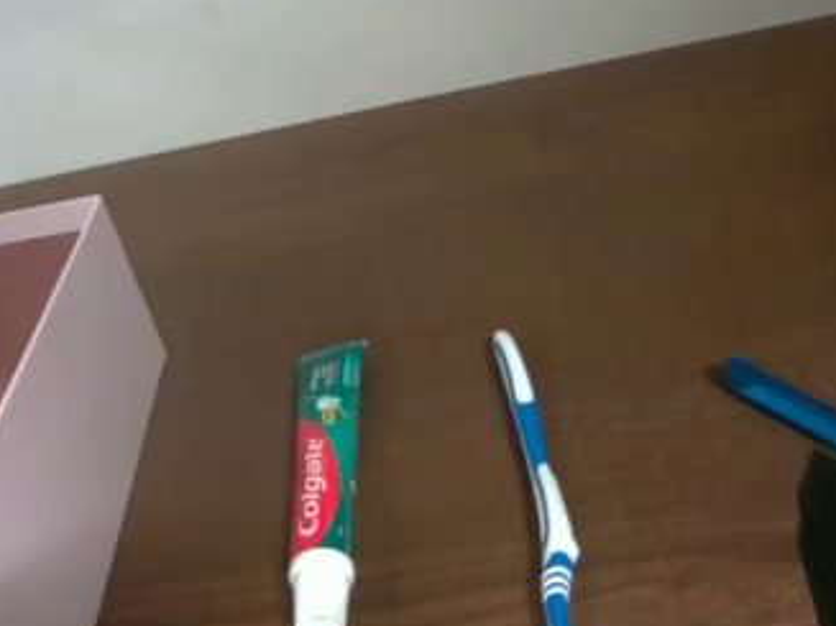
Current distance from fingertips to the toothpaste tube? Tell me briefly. The separation between the fingertips and the toothpaste tube measures 0.267 meters.
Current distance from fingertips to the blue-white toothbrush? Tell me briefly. The separation between the fingertips and the blue-white toothbrush measures 0.194 meters.
